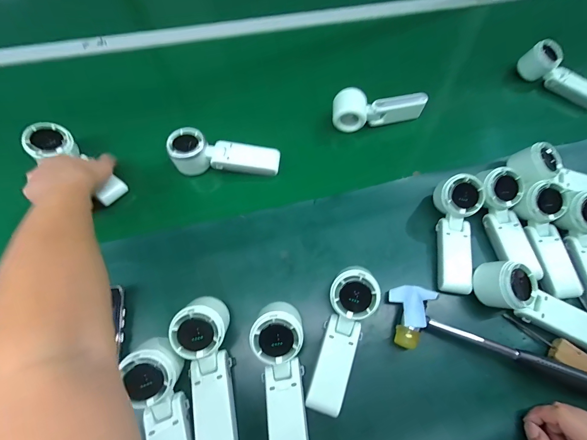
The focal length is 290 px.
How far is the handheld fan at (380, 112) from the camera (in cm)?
52.3
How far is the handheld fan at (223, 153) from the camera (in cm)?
46.7
